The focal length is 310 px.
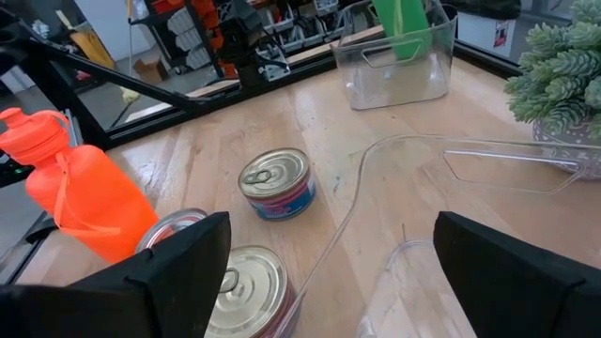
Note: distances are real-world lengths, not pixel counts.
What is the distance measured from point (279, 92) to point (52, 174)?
43.8cm

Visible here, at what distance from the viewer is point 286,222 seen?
336 millimetres

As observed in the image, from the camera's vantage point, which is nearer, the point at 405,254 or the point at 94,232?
the point at 405,254

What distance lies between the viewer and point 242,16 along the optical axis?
56.0 cm

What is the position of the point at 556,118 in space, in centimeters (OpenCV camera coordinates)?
(19.4, -4.1, 23.0)

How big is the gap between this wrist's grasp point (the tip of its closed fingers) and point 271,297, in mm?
140

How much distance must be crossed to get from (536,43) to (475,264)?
0.856ft

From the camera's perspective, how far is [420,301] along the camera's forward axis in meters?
0.229

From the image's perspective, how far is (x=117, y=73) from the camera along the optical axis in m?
0.595

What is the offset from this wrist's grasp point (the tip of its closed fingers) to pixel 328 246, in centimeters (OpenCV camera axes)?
(1.5, 5.4, 18.5)

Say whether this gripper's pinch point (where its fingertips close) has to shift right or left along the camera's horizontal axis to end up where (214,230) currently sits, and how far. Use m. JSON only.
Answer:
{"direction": "left", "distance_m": 0.036}

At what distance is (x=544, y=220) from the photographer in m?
0.251

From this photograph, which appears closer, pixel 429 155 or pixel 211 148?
pixel 429 155

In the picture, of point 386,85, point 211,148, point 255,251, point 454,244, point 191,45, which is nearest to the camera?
point 454,244

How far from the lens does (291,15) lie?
6.752 ft

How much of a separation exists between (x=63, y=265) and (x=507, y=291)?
0.487 m

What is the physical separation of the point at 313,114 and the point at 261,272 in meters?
0.335

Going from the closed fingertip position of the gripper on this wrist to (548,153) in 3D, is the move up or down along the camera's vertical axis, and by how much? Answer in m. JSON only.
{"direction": "up", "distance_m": 0.036}

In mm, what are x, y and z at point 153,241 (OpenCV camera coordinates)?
(-158, 74, 321)

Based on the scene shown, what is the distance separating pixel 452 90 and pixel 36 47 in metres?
0.705

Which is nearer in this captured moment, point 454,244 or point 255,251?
point 454,244

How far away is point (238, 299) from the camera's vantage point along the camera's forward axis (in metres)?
0.229

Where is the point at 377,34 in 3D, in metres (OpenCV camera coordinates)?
(0.160, -0.291, 0.639)

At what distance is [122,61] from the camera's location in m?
4.618

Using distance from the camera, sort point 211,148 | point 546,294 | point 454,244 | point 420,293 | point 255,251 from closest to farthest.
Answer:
point 546,294
point 454,244
point 420,293
point 255,251
point 211,148

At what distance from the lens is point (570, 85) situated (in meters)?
0.221

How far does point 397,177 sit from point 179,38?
3.282 metres
